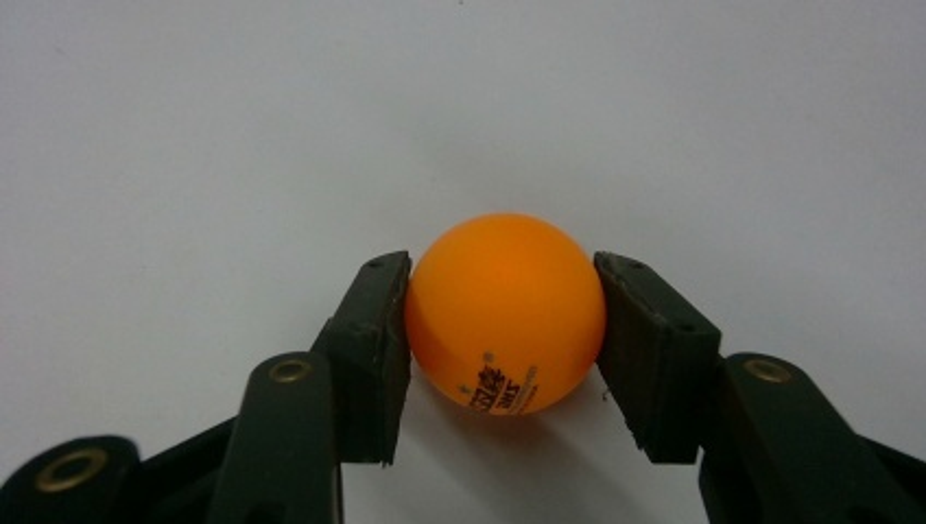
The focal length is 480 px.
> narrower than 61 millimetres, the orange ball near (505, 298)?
yes
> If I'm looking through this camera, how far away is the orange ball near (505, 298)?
roughly 69 millimetres
